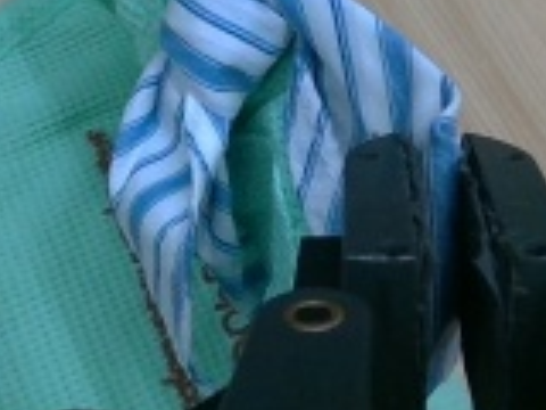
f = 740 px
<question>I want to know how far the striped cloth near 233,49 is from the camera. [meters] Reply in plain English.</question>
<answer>The camera is 0.097 meters from the striped cloth near 233,49.</answer>
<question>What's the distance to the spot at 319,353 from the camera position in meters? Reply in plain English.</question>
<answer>Roughly 0.064 meters.</answer>
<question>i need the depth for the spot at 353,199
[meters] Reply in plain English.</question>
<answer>0.079 meters or so.</answer>
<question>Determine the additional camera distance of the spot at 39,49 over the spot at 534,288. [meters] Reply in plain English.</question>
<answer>Approximately 0.153 meters.</answer>
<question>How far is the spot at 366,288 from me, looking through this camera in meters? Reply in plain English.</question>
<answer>That's 0.072 meters.</answer>
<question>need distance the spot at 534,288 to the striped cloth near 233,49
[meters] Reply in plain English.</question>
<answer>Roughly 0.050 meters in a straight line.</answer>
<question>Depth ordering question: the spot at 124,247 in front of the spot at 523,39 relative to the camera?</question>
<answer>yes</answer>
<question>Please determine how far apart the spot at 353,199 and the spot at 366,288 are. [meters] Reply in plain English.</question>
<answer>About 0.011 meters apart.</answer>
